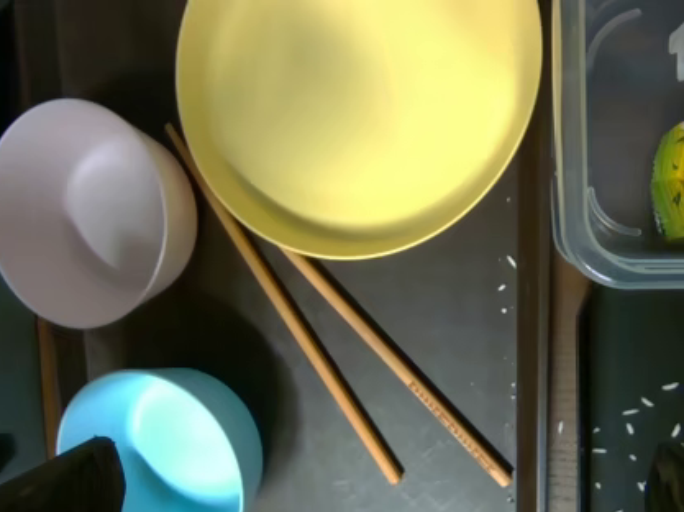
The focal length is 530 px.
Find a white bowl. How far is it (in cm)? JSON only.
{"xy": [89, 194], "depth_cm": 32.5}
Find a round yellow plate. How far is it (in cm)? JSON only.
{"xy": [358, 99], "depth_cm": 27.4}
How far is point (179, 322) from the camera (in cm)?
32.2
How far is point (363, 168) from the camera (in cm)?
27.7
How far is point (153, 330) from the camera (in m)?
0.328
